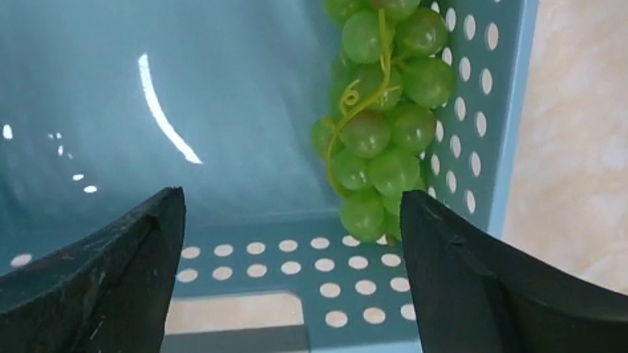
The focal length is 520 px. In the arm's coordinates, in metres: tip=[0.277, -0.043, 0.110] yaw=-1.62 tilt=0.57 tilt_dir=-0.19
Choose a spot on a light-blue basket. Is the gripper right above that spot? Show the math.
Light-blue basket: at (108, 35)
Going straight down, the gripper lands at: (278, 108)
Gap right in the picture ≈ -0.072 m
Gap up in the picture ≈ 0.034 m
Picture right, in the arm's axes = (cos(yaw), sin(yaw)) = (cos(-1.62), sin(-1.62)) = (-0.049, -0.999)
Picture up, in the arm's axes = (-sin(yaw), cos(yaw)) = (0.999, -0.049)
Move = gap right × picture right + gap up × picture up = -0.072 × (-0.049, -0.999) + 0.034 × (0.999, -0.049) = (0.037, 0.070) m
Target = tip + move = (0.277, -0.043) + (0.037, 0.070) = (0.314, 0.027) m
Length of the move = √(0.037² + 0.070²) = 0.079 m
Lined up (within 0.02 m)? 0.079 ≥ 0.02, so no
